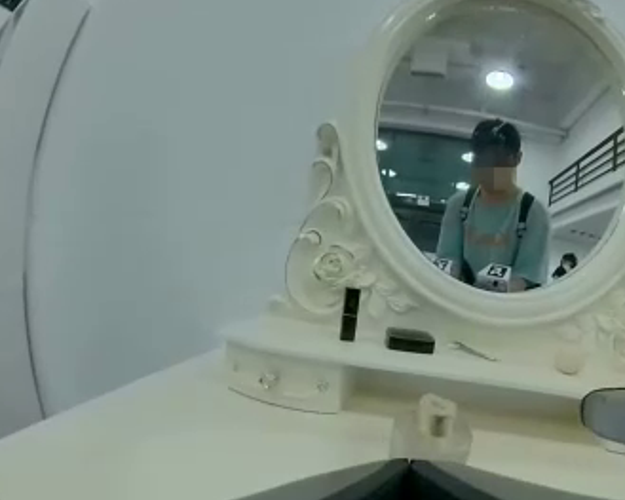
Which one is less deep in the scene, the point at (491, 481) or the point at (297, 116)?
the point at (491, 481)
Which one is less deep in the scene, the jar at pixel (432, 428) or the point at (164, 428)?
the jar at pixel (432, 428)
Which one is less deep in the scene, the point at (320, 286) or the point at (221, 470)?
the point at (221, 470)
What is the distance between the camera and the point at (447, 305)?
374 millimetres
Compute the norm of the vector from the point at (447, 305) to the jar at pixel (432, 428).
237 millimetres
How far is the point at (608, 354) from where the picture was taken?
266 millimetres
